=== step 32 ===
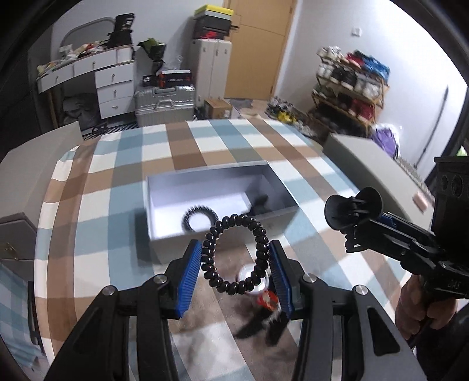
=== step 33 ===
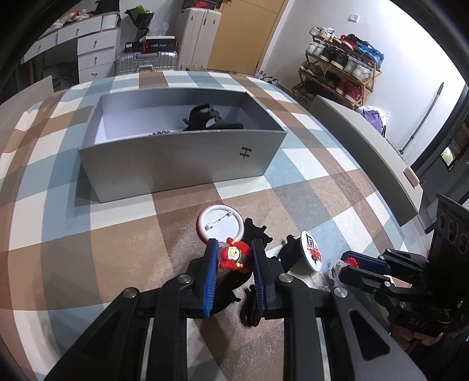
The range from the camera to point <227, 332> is 10.7 centimetres.
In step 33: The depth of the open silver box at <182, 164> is 14.4 centimetres.
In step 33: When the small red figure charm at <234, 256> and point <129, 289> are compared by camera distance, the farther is the small red figure charm at <234, 256>.
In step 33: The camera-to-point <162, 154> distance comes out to 12.6 centimetres.
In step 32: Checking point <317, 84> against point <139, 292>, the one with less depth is point <139, 292>.
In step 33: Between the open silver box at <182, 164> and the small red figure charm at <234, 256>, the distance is 8.6 centimetres.
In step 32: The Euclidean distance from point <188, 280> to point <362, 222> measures 11.1 centimetres.
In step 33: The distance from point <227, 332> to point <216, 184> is 13.8 centimetres.
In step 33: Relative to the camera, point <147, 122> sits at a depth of 18.6 centimetres.
